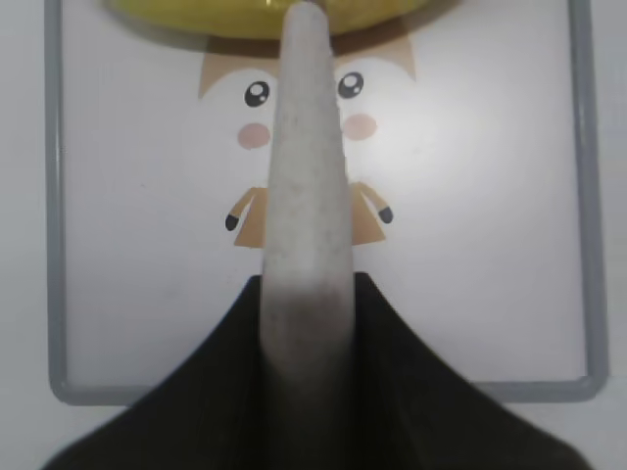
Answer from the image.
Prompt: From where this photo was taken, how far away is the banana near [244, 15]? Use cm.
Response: 17.6 cm

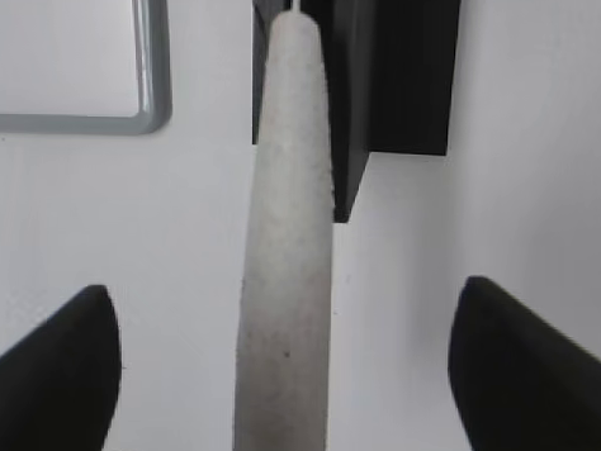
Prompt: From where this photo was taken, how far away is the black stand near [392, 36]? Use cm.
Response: 23.5 cm

